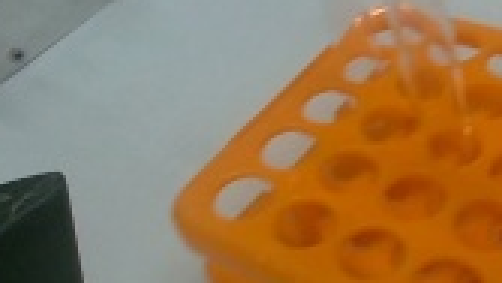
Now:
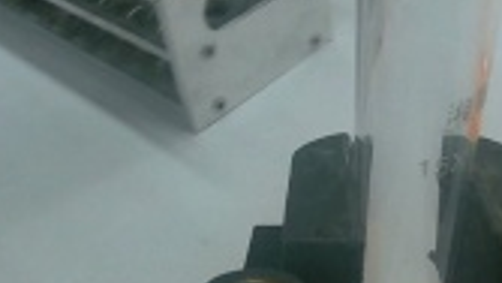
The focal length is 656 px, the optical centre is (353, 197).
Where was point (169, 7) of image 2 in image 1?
out of view
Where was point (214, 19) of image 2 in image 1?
out of view
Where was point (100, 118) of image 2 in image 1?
out of view
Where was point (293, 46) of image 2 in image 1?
out of view
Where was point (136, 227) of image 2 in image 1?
out of view
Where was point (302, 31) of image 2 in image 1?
out of view
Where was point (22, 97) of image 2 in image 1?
out of view
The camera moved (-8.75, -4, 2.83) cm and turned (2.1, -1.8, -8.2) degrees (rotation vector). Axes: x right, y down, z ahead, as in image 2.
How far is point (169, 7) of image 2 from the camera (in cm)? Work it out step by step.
In image 1: out of view, so can't triangulate
Depth by eye ≈ 27.2 cm
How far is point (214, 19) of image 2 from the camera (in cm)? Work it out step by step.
In image 1: out of view, so can't triangulate
Depth by eye ≈ 30.1 cm
